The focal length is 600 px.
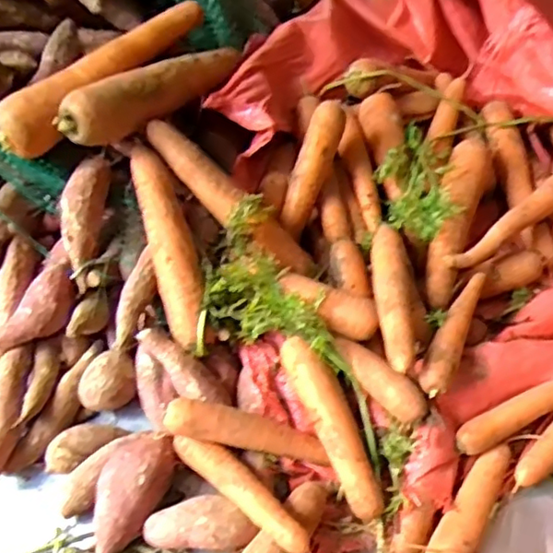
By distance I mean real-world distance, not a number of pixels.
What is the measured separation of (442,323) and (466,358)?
0.131 feet

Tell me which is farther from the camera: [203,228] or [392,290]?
[203,228]

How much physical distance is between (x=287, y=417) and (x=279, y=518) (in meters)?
0.107

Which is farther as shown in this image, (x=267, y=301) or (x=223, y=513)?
(x=267, y=301)

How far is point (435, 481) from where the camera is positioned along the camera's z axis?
0.497 meters

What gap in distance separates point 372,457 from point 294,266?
19.9cm

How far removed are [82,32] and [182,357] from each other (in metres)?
0.370

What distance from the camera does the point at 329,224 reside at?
643 mm

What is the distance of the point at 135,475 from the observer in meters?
0.514

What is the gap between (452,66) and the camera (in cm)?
79.1

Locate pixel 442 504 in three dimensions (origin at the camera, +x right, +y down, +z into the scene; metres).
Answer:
(0.142, 0.195, 0.487)

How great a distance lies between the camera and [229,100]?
66.0cm

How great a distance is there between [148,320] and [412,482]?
299 mm

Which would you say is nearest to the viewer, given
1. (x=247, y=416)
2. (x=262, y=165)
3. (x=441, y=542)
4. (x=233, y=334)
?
(x=441, y=542)

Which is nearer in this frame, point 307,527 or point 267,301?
point 307,527

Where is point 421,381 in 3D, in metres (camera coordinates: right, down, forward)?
(0.129, 0.093, 0.514)

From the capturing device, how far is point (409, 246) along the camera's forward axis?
2.081 feet

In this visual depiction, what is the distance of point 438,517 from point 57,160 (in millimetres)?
494

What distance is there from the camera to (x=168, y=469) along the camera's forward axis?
52.3cm

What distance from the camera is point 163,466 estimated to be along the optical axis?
52.4 centimetres

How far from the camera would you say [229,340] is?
577mm

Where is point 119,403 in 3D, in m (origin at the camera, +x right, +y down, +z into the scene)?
(-0.149, 0.123, 0.583)

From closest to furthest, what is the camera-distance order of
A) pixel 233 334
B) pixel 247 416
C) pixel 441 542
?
1. pixel 441 542
2. pixel 247 416
3. pixel 233 334
